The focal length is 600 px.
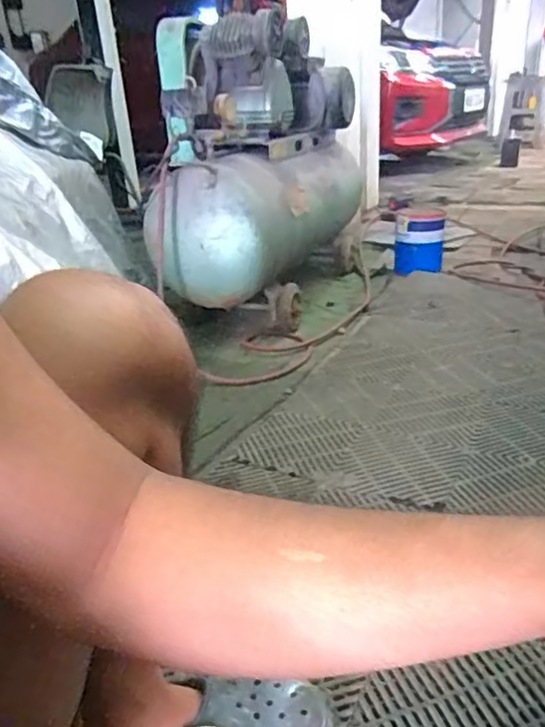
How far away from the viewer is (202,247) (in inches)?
55.53

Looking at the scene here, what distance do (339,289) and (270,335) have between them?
0.436m

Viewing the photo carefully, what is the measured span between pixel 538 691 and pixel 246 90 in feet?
4.589

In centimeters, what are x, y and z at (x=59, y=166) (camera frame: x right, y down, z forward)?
(-47.4, -43.4, 139.3)

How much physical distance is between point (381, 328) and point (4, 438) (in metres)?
1.425

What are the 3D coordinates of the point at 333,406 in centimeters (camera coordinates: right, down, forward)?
(12.7, 9.2, 124.0)

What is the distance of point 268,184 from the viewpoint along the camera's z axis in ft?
4.861

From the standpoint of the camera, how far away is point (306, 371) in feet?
4.620

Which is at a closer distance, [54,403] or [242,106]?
[54,403]

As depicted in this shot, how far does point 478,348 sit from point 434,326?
18.6 centimetres

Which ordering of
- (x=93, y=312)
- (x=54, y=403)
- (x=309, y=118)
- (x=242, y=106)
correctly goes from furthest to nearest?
(x=309, y=118) > (x=242, y=106) > (x=93, y=312) > (x=54, y=403)

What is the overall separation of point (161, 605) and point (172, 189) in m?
1.236

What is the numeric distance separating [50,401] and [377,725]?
53.8 cm

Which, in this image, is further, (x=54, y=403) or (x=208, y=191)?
(x=208, y=191)

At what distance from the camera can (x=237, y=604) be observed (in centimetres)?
24.4

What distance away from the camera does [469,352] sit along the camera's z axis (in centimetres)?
141.3

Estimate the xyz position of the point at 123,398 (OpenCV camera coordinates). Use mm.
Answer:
(-91, 22, 365)

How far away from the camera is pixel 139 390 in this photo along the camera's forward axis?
371 millimetres

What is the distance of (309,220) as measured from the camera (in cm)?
185.7

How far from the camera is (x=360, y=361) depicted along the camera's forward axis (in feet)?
4.706

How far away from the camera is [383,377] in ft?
4.406

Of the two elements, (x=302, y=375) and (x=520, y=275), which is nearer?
(x=302, y=375)

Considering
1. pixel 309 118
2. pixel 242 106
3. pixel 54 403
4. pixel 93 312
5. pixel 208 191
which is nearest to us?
pixel 54 403
